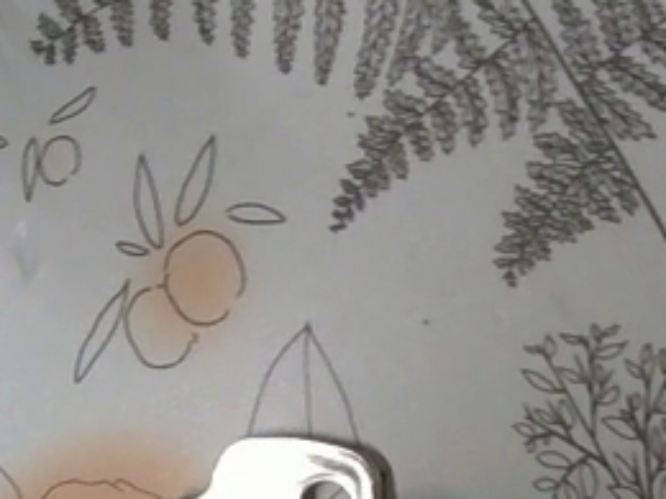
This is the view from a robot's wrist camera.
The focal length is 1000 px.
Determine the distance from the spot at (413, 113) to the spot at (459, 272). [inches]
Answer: 0.7 inches
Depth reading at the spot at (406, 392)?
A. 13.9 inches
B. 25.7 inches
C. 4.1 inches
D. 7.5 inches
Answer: C
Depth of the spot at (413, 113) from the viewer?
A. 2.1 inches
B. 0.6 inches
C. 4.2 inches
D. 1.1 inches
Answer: C
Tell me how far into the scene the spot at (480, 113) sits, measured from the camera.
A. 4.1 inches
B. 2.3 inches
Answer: A
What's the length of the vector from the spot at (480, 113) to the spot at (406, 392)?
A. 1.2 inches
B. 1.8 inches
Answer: A
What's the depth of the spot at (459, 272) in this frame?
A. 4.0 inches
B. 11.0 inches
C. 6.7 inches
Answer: A
